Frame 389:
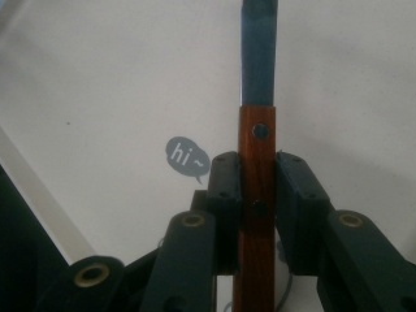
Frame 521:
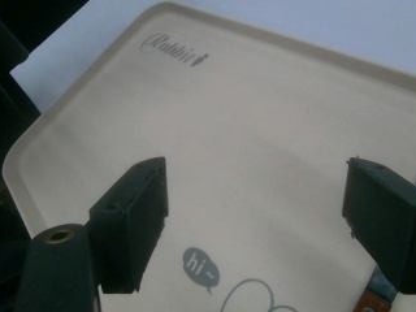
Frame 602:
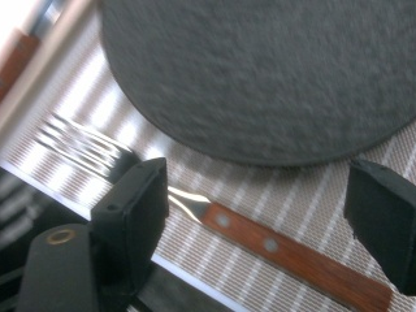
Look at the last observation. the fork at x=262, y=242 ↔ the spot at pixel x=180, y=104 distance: 0.085 m
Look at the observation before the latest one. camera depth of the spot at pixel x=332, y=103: 0.197 m
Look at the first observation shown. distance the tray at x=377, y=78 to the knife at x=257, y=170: 0.081 m
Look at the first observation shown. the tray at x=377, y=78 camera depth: 0.121 m
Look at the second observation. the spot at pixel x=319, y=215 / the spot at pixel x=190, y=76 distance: 0.176 m
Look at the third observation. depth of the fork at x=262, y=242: 0.146 m
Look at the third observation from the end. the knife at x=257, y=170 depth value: 0.086 m
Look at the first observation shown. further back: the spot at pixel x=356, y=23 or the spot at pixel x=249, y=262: the spot at pixel x=356, y=23
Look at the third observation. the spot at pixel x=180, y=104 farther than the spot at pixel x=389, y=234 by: 0.082 m
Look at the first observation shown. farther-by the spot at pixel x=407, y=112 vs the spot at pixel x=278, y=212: 0.028 m
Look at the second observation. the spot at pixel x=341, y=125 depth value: 0.187 m
